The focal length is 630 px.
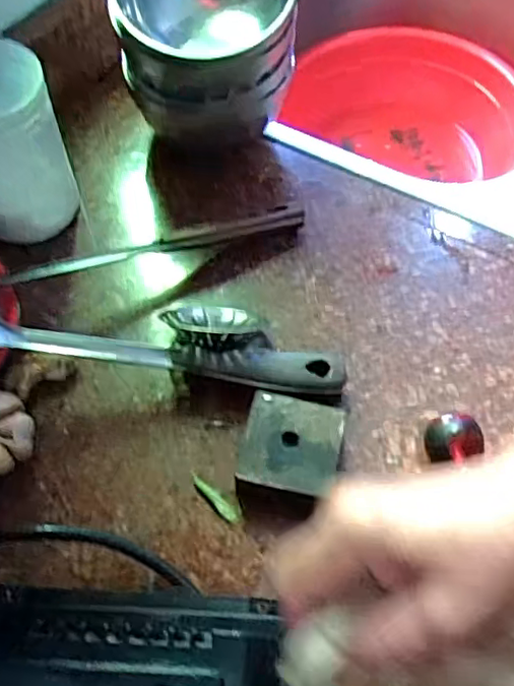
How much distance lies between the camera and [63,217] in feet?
1.64

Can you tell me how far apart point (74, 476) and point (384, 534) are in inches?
9.14

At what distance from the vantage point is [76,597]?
338 mm

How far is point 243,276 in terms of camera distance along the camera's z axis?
47.8 centimetres

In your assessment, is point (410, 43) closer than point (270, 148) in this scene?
No

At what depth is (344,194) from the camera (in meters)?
0.53

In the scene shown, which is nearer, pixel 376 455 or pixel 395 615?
pixel 395 615

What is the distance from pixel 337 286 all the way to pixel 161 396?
0.513 ft

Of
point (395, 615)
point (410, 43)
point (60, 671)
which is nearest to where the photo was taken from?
point (395, 615)

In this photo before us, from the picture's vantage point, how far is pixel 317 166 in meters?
0.55

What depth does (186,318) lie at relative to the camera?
17.64 inches

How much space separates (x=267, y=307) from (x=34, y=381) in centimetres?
17.3

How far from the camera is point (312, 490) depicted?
368 mm

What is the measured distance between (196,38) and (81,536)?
35.2 cm

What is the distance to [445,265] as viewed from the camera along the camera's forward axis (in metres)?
0.49

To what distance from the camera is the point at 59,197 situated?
49.0 centimetres

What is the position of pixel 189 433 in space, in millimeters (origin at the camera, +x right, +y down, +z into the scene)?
(-45, 60, 415)

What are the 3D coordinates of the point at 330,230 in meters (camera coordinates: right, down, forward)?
(0.058, -0.090, 0.506)

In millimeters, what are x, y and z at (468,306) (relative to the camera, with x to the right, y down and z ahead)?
(156, -27, 471)

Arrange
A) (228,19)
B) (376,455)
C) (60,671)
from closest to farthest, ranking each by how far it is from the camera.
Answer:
(60,671)
(376,455)
(228,19)

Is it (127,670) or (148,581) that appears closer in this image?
(127,670)

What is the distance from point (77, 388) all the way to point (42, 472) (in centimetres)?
6.1

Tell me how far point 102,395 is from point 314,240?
0.668 feet
